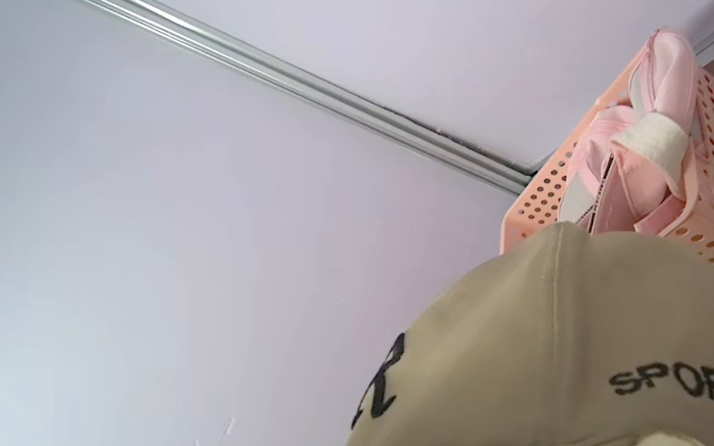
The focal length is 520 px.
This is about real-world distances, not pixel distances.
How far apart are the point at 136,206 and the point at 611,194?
579mm

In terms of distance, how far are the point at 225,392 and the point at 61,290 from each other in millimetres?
219

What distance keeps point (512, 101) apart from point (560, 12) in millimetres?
156

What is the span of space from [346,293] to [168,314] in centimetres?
23.1

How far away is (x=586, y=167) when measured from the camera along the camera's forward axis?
1.599 feet

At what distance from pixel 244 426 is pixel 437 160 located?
0.463m

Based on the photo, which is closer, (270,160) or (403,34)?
(403,34)

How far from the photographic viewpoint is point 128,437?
67.3 cm

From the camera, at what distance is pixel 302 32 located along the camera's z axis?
0.731m

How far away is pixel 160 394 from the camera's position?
0.691 m

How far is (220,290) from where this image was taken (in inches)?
28.80

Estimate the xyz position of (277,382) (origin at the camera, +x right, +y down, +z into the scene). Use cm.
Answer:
(-10.4, 20.8, 72.3)

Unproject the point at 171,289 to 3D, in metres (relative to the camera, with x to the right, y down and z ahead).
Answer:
(-0.230, 0.086, 0.720)

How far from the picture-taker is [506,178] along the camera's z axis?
33.26 inches

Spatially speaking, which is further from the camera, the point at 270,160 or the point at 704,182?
the point at 270,160

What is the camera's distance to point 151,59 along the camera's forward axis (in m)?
0.772

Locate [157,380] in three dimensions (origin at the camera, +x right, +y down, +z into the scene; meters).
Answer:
(-0.245, 0.191, 0.694)

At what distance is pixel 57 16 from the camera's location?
759 millimetres

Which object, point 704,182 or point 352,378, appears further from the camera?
point 352,378

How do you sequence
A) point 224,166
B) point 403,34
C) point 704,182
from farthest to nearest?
point 224,166
point 403,34
point 704,182

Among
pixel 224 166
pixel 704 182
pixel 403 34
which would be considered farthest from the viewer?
pixel 224 166

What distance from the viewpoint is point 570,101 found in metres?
0.676
